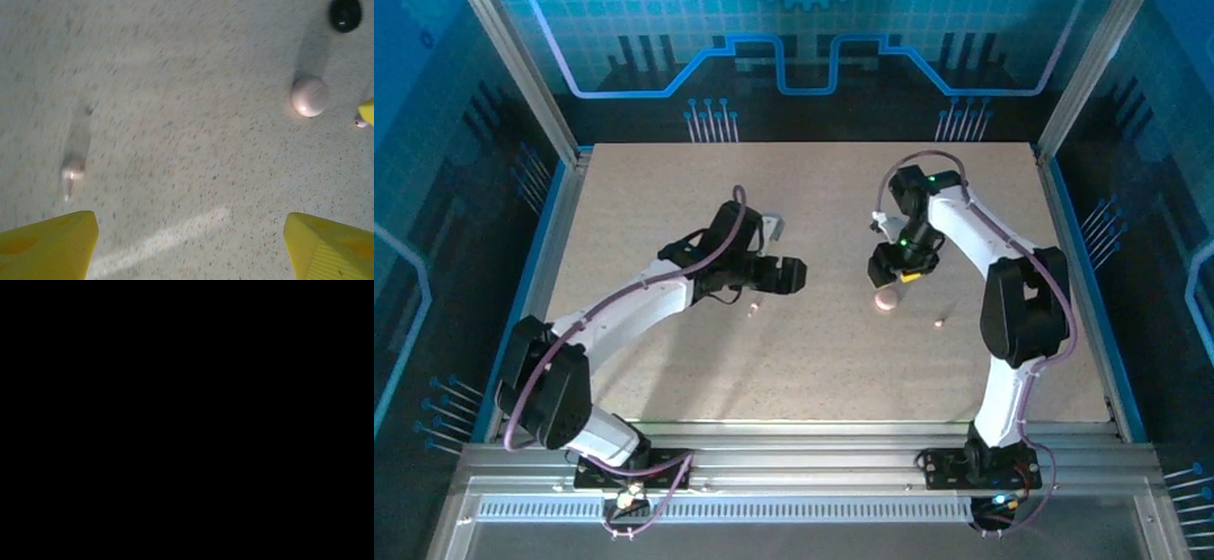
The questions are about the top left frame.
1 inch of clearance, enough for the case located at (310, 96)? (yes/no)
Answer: No
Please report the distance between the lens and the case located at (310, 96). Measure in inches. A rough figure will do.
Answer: Approx. 10 inches
